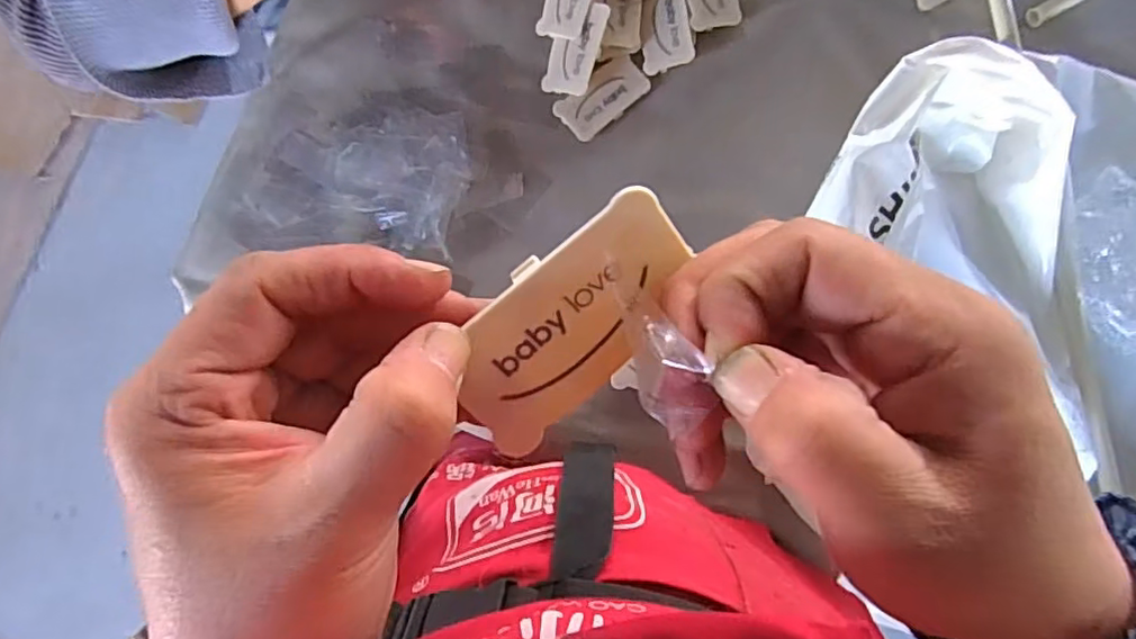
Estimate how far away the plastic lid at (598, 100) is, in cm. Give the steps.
Edge pixels: (567, 127), (639, 69)
True size ≈ 7.6 cm
Size in the image = √((639 − 567)² + (127 − 69)²) = 92 px
Focal length ≈ 680 px
Distance from the camera = focal length × true size / size in the image = 680 × 7.6 / 92 = 56.2 cm
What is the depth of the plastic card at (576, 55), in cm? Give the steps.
Edge pixels: (593, 2), (568, 95)
True size ≈ 7.8 cm
Size in the image = √((593 − 568)² + (95 − 2)²) = 96 px
Distance from the camera = focal length × true size / size in the image = 680 × 7.8 / 96 = 55.2 cm
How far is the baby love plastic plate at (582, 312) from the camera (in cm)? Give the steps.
Edge pixels: (464, 410), (672, 221)
True size ≈ 7.5 cm
Size in the image = √((672 − 464)² + (410 − 221)²) = 281 px
Distance from the camera = focal length × true size / size in the image = 680 × 7.5 / 281 = 18.1 cm
